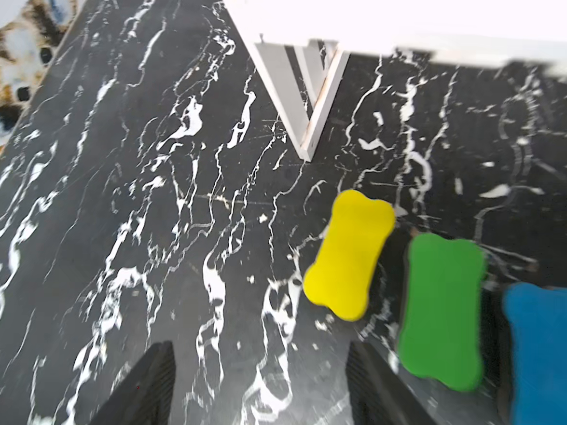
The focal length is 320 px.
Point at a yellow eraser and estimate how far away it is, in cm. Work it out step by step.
Pixel: (348, 254)
Edge pixels: (329, 308), (370, 199)
Size in pixels = √((370 − 329)² + (308 − 199)²) = 116 px
True size ≈ 6.9 cm
Depth = focal length × true size / size in pixels = 320 × 6.9 / 116 = 19.0 cm
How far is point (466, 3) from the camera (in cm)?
9.8
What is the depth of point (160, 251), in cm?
27.3
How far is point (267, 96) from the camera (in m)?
0.290
